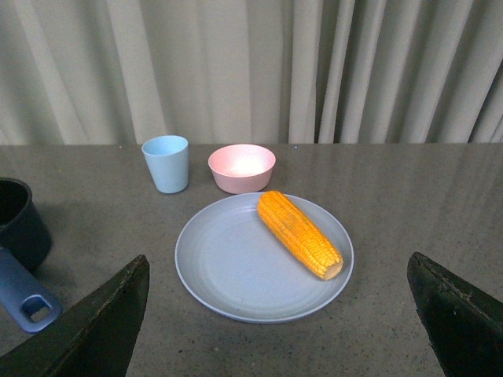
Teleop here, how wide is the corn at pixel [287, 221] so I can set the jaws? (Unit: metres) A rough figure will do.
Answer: The estimated width of the corn at pixel [287, 221] is 0.05 metres.
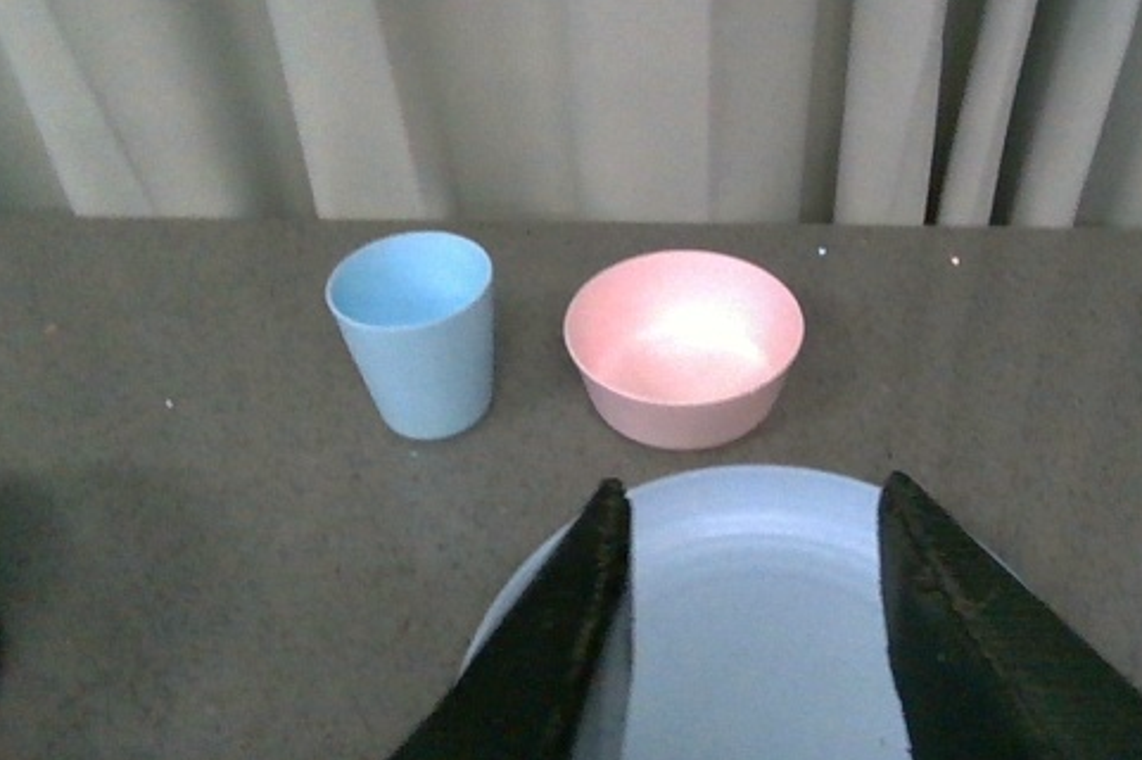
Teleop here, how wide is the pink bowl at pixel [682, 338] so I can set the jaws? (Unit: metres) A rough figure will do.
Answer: The estimated width of the pink bowl at pixel [682, 338] is 0.12 metres.
